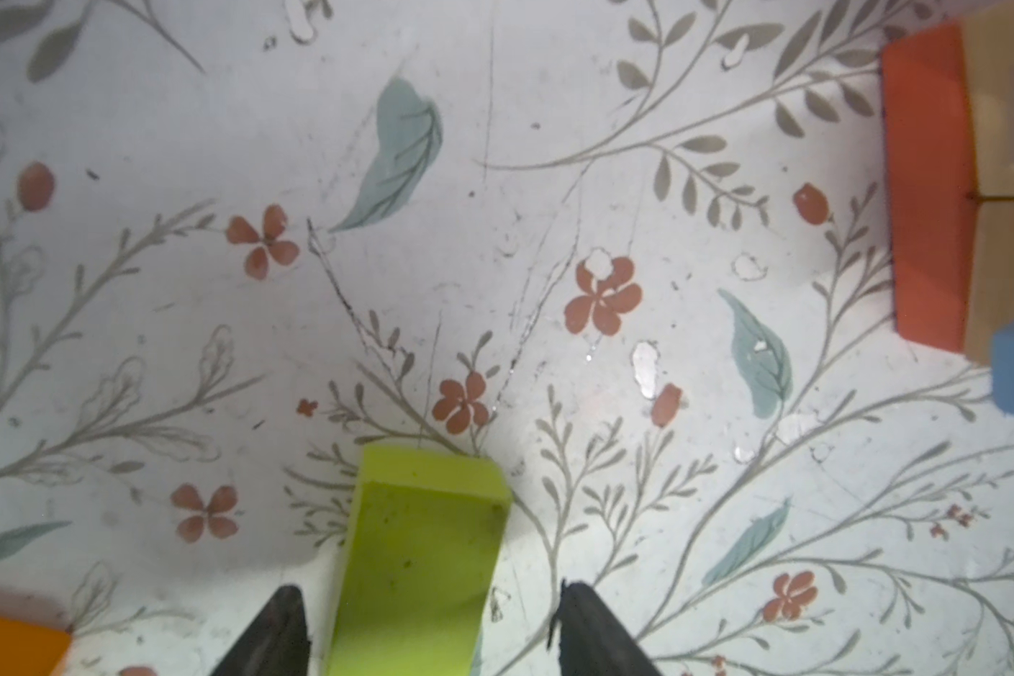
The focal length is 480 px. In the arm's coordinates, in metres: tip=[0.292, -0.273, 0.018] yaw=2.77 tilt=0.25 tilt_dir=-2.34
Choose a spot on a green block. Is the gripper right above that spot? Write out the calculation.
Green block: pixel (412, 607)
Where the gripper would land: (434, 610)
Gap right in the picture: about -0.004 m
Gap up in the picture: about 0.002 m
Picture right, in the arm's axes = (cos(yaw), sin(yaw)) = (cos(2.77), sin(2.77)) = (-0.932, 0.363)
Picture up, in the arm's axes = (-sin(yaw), cos(yaw)) = (-0.363, -0.932)
Move = gap right * picture right + gap up * picture up = -0.004 * (-0.932, 0.363) + 0.002 * (-0.363, -0.932) = (0.003, -0.003) m
Target = tip + move = (0.292, -0.273) + (0.003, -0.003) = (0.295, -0.276) m
Length of the move = sqrt(0.003^2 + (-0.003)^2) = 0.004 m
Lined up (within 0.02 m)? 0.004 < 0.02, so yes
